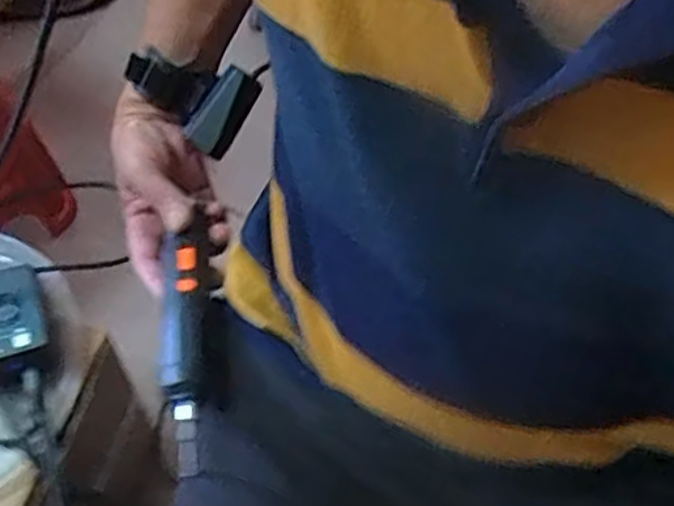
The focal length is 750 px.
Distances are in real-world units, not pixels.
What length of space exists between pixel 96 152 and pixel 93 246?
0.569 ft

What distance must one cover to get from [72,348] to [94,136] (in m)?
0.584

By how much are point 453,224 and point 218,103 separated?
314 millimetres

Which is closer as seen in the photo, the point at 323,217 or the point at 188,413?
the point at 323,217

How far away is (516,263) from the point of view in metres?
0.304

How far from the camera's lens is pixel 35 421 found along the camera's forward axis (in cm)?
56.8

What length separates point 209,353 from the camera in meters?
0.503

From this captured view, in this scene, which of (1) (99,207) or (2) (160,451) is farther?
(1) (99,207)

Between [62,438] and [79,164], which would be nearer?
[62,438]

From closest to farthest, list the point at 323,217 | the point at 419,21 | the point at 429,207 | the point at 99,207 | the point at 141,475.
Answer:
the point at 419,21
the point at 429,207
the point at 323,217
the point at 141,475
the point at 99,207

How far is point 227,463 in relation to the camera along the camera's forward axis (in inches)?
19.38

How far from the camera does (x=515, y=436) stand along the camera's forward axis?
375mm

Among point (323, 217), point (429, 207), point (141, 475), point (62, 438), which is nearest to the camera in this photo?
point (429, 207)

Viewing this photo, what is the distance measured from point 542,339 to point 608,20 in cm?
15.7

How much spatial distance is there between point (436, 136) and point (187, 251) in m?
0.295

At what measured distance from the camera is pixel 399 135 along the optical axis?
0.963ft

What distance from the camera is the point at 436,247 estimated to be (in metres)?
0.318

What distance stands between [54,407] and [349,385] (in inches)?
11.40

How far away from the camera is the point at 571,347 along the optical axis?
32.8 cm

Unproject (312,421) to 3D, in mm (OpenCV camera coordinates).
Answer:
(-16, 112, 492)

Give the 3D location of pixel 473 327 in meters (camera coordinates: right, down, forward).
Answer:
(0.062, 0.034, 0.340)

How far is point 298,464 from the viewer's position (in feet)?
1.603

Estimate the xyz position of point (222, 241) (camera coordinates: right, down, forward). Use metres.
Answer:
(-0.089, -0.009, 0.581)
